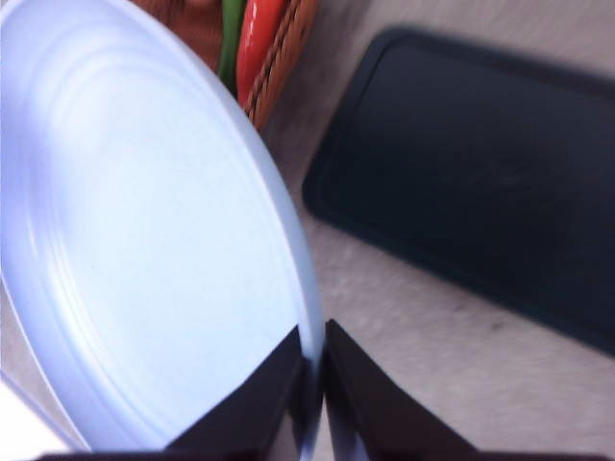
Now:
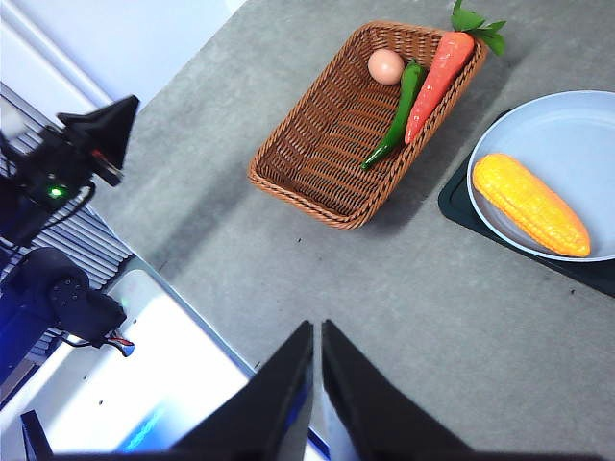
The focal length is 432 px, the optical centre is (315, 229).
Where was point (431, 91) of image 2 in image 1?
[260, 22]
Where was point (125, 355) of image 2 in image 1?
out of view
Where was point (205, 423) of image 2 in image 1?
on the gripper
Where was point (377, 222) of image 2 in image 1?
hidden
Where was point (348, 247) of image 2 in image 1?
hidden
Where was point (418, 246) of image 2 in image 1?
hidden
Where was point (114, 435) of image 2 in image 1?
out of view
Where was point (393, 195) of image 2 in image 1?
hidden
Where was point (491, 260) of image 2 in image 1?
[382, 284]
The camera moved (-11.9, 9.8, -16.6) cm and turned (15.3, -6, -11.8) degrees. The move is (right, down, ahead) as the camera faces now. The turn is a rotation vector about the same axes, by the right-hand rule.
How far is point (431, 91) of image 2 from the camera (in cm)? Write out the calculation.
In image 1: (260, 22)
Lens distortion: small
Without the rotation = (260, 22) rotated by (-15.3, 6, 11.8) degrees = (337, 149)
Shift in x = 337 - 431 = -94 px
Pixels from centre = 337 - 315 = 22 px
Depth = (focal length * move right - pixels from centre * move ahead) / shift = (432 * (-11.9) - 22 * (-16.6)) / (-94) = (-5140.8 - (-365.2)) / (-94) = -4775.6 / (-94) = 50.8 cm
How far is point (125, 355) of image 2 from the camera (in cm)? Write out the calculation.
In image 1: out of view, so can't triangulate
Depth by eye ~ 56.4 cm
